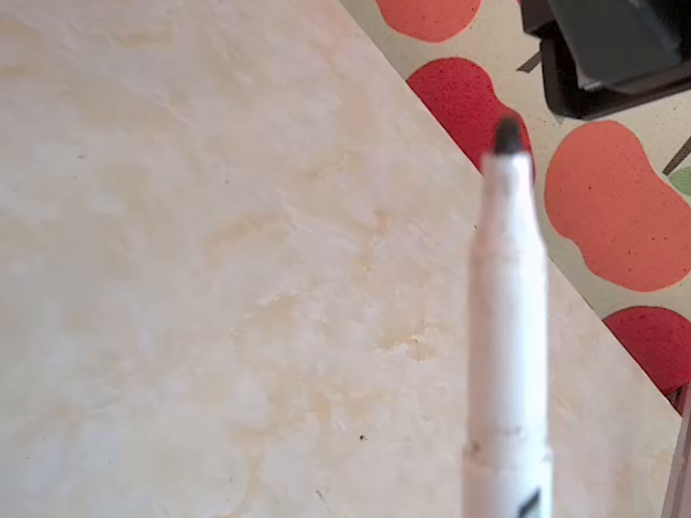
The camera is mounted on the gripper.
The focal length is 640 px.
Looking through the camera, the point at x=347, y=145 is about 0.543 metres away.
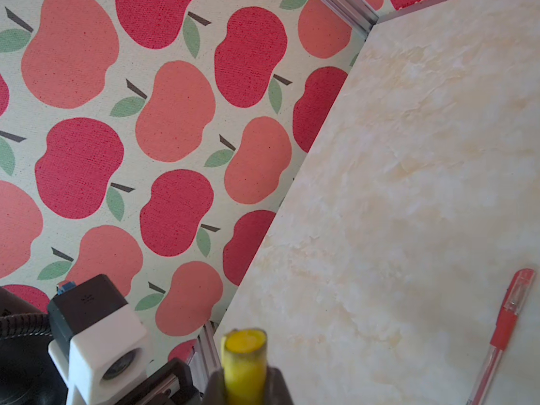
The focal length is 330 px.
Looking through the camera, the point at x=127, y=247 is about 0.656 metres away.
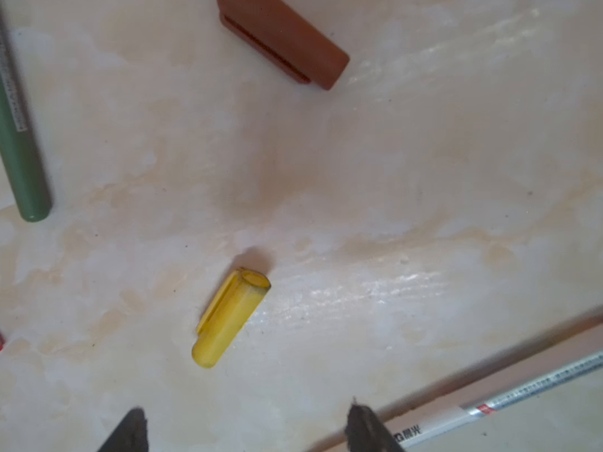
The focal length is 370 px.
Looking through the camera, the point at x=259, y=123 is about 0.124 metres away.
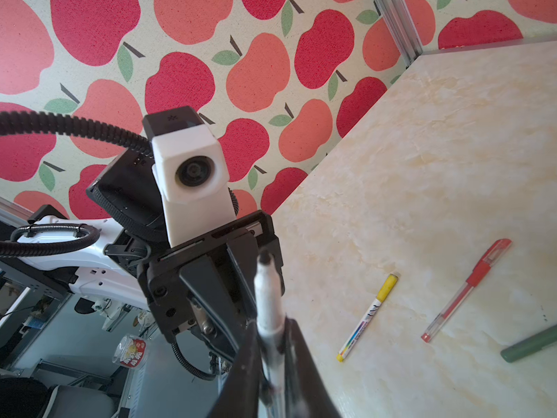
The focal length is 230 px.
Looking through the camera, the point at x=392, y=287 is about 0.354 metres away.
